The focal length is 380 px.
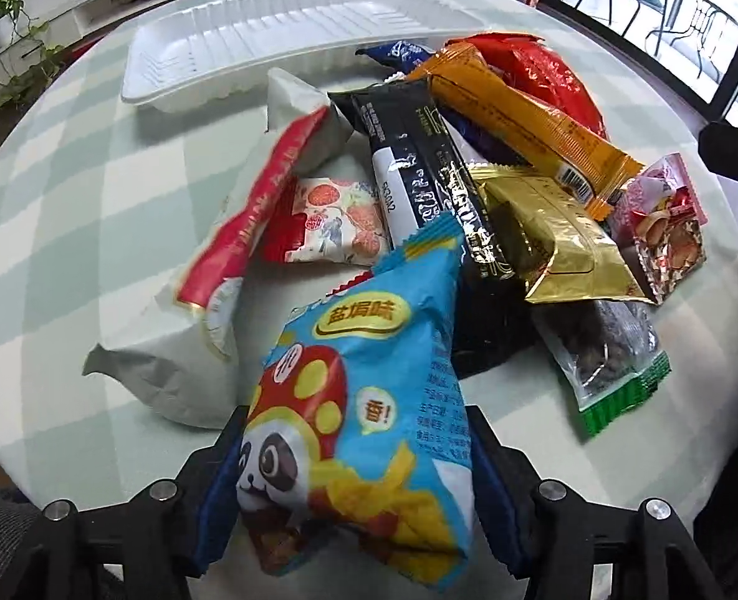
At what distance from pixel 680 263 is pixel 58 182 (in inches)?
16.78

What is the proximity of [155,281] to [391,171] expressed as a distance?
122 mm

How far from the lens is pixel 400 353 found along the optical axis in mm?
87

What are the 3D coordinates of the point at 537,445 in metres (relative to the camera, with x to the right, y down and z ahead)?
(0.067, 0.056, 0.133)

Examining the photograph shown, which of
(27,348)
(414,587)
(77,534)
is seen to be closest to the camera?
(77,534)

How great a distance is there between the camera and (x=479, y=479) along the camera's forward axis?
0.083m

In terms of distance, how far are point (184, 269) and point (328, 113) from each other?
0.106m

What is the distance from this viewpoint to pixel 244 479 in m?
0.081

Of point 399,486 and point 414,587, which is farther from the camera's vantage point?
point 414,587

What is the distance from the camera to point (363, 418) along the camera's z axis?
0.076 meters

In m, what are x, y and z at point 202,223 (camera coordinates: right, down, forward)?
(-0.088, -0.041, 0.187)

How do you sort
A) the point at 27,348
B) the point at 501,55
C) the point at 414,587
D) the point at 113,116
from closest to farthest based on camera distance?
the point at 414,587
the point at 27,348
the point at 501,55
the point at 113,116

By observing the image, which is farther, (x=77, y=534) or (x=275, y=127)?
(x=275, y=127)

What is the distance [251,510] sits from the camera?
3.16 inches

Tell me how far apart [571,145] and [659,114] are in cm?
28.9

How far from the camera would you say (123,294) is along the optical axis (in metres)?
0.162

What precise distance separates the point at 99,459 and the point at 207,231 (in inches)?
4.83

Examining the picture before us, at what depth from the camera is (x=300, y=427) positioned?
0.253ft

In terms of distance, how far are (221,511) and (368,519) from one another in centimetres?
3.5

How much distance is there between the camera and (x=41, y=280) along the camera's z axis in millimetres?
164

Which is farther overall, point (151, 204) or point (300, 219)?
point (151, 204)

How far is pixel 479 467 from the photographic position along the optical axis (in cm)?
8.4

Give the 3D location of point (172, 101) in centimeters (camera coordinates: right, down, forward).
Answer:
(-13.4, -14.0, 21.5)
